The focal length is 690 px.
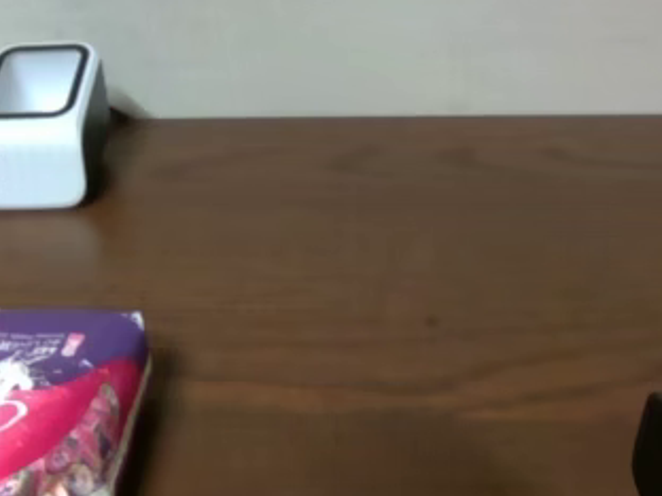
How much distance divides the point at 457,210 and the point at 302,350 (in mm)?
171

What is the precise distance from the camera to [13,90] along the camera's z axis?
477mm

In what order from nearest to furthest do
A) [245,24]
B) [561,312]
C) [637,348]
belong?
[637,348]
[561,312]
[245,24]

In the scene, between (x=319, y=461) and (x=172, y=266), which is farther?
(x=172, y=266)

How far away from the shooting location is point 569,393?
1.097ft

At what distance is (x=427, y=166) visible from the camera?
1.727ft

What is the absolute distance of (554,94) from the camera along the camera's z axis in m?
0.599

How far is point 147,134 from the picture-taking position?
58.1 cm

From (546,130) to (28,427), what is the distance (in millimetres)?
473

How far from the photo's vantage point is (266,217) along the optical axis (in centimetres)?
46.8

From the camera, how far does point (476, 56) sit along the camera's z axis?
1.909 ft

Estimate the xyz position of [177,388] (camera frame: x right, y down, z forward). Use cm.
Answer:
(-7.6, 6.9, 33.4)

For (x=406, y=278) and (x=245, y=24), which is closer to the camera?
(x=406, y=278)

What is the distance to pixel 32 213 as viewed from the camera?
0.472m

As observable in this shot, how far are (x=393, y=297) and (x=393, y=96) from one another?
0.263m

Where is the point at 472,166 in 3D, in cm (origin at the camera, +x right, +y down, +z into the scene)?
(10.5, -6.2, 52.6)

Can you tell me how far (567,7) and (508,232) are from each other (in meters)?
0.226

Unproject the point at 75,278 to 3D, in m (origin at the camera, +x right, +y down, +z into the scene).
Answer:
(-0.156, 0.019, 0.409)

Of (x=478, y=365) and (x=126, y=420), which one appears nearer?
(x=126, y=420)

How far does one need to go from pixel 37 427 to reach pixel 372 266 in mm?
229

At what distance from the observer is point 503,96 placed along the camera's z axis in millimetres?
601

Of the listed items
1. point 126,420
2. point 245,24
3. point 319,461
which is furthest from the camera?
point 245,24

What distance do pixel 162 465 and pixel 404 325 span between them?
5.75 inches
